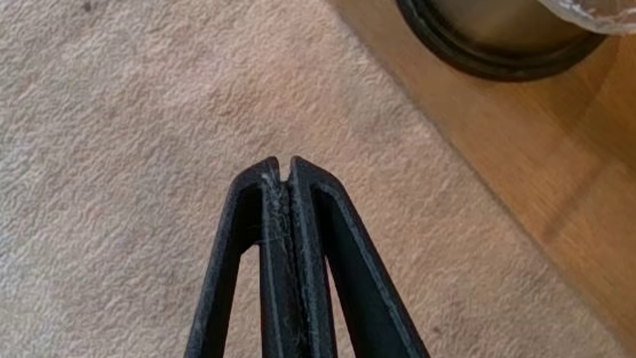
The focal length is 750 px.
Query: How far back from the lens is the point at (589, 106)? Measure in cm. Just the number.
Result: 76.4
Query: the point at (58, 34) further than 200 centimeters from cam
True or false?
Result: false
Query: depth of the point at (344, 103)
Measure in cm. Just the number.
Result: 72.5
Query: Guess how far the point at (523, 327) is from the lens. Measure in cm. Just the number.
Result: 71.0
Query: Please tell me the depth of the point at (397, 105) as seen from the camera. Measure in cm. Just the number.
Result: 73.3
